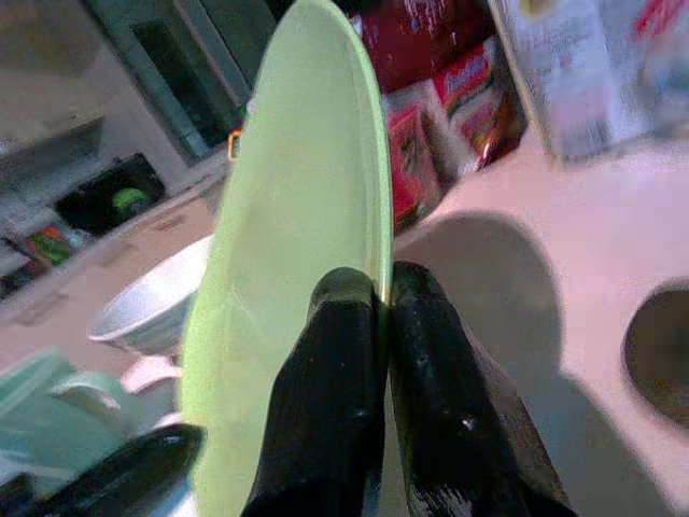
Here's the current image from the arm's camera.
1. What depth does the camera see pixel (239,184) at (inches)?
9.8 in.
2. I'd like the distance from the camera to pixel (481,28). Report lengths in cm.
35.6 cm.
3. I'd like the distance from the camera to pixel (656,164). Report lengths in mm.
263 mm.
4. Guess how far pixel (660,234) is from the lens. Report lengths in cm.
20.7 cm.
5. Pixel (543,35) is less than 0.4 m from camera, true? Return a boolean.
True
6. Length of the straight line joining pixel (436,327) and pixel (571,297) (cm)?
15.6 cm.
